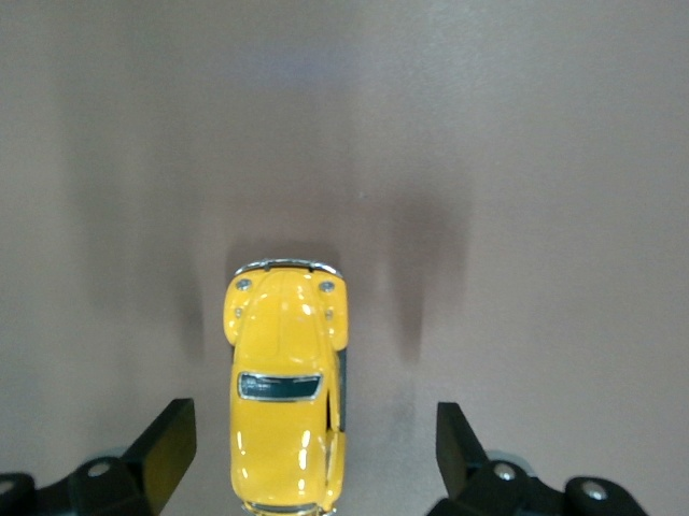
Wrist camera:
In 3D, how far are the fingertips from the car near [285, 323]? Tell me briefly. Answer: roughly 4 cm
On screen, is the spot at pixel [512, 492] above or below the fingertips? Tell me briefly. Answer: In the shot, the spot at pixel [512, 492] is below the fingertips.
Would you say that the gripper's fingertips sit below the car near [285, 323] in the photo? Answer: yes
